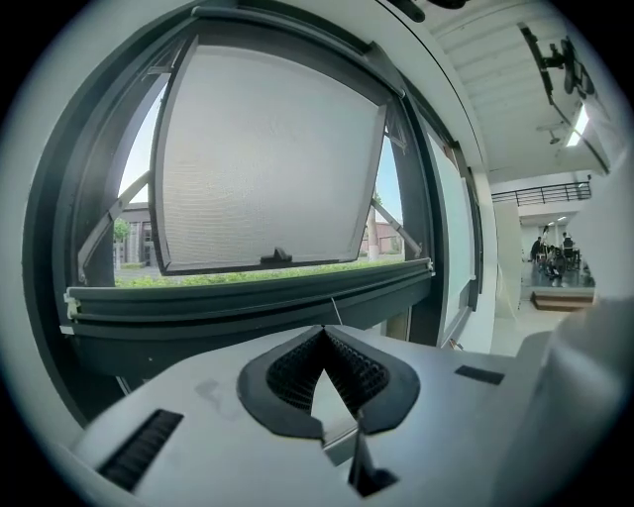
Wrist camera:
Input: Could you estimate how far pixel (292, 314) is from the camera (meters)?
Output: 0.188
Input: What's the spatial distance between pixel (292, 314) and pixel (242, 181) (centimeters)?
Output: 41.5
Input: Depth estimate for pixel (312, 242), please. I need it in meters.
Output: 0.591
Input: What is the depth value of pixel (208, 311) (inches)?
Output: 5.4
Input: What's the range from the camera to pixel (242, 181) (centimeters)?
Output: 39.7
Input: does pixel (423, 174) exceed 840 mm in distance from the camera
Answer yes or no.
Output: No
